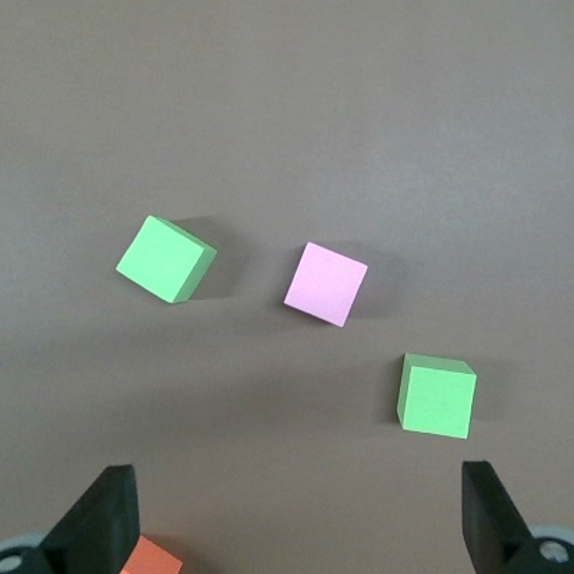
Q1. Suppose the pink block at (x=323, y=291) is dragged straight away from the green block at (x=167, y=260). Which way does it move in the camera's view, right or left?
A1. right

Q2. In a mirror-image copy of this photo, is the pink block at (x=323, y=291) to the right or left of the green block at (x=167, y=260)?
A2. left

